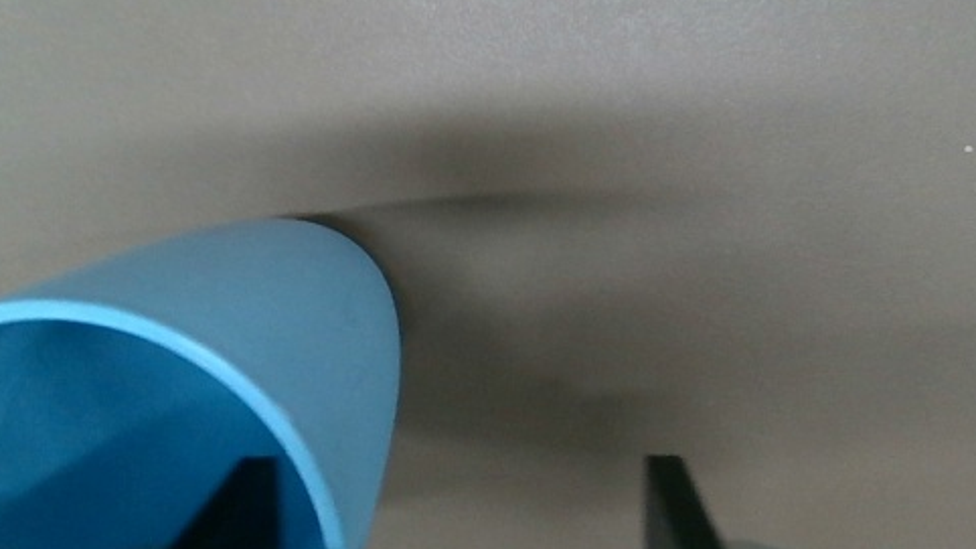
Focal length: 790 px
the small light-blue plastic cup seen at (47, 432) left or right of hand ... left
